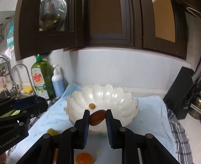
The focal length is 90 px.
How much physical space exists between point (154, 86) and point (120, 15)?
47.2cm

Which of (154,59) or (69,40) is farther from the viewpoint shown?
(154,59)

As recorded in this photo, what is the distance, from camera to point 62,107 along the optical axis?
39.2 cm

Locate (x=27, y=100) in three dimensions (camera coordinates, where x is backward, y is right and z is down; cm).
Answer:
(-12.3, -13.2, 3.1)

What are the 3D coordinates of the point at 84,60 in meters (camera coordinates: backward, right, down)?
(-0.435, -0.077, -0.108)

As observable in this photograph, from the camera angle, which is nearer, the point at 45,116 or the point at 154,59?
the point at 45,116

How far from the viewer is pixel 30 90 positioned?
51.8cm

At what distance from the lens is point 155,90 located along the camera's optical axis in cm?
44.1

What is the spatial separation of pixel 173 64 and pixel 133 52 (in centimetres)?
25.0

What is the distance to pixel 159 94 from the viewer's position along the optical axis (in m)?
0.432

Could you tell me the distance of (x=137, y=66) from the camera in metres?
0.410

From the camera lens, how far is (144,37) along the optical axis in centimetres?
39.9

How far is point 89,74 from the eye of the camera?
463 millimetres

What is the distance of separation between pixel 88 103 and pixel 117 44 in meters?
0.372

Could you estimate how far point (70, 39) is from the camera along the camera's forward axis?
34.1 cm

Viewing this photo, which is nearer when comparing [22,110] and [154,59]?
[22,110]

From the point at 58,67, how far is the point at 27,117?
0.432 meters
